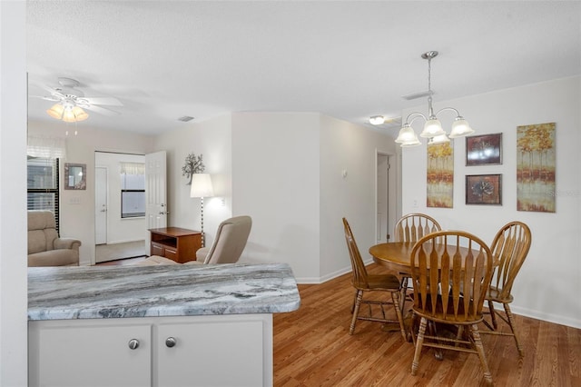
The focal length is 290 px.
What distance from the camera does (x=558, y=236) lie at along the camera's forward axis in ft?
9.16

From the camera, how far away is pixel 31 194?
4430mm

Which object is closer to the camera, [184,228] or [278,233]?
[278,233]

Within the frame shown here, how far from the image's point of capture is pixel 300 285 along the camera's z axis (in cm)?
389

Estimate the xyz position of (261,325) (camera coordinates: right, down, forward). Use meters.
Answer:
(-0.10, 0.45, 0.98)

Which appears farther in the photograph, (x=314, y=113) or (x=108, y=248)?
(x=108, y=248)

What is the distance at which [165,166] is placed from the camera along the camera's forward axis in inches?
197

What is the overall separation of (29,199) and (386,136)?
5.99 metres

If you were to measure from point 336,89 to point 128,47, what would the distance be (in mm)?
1946

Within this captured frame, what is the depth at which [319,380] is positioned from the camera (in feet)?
6.37

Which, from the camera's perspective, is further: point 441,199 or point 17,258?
point 441,199

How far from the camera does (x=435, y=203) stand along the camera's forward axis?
3.52m

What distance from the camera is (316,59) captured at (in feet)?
7.92

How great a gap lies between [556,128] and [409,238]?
1.73 metres

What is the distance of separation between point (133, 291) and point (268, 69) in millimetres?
2152

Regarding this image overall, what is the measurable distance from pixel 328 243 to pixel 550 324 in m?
2.43

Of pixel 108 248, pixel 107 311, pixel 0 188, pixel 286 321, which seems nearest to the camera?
pixel 0 188

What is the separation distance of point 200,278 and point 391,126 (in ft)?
14.2

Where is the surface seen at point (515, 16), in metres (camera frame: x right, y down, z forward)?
(1.43, -1.12, 1.84)

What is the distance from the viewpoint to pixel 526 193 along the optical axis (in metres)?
2.93

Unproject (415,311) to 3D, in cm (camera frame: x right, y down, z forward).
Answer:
(88, 82, 203)

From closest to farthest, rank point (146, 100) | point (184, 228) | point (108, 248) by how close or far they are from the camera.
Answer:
point (146, 100) < point (184, 228) < point (108, 248)

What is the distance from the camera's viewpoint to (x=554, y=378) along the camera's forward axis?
1.95 metres
